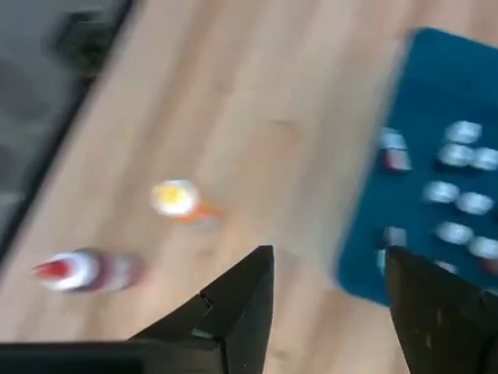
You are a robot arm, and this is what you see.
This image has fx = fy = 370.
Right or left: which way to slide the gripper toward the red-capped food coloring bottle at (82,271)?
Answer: The answer is left.
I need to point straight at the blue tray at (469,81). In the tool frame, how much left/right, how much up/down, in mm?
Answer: It's 165 mm to the right and 41 mm up in the gripper's frame.
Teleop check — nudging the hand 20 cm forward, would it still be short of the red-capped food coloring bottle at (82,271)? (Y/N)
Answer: N
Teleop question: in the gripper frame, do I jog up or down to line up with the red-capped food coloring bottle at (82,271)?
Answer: Move the gripper down.
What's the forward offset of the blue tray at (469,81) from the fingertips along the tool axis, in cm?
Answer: 30.9 cm more.
